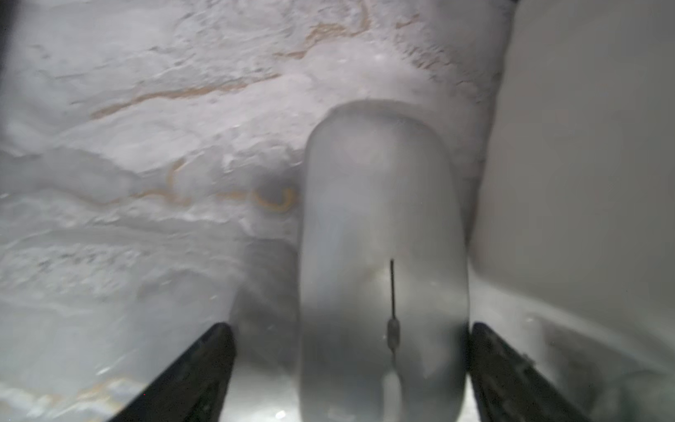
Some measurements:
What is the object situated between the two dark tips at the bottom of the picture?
It appears to be a computer mouse.
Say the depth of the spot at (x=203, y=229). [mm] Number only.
105
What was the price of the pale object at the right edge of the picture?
The photo cannot show its price.
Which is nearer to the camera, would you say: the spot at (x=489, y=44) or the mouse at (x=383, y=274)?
mouse at (x=383, y=274)
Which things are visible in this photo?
A grey computer mouse, a marbled surface, a pale object on the right and two dark gripper tips are visible.
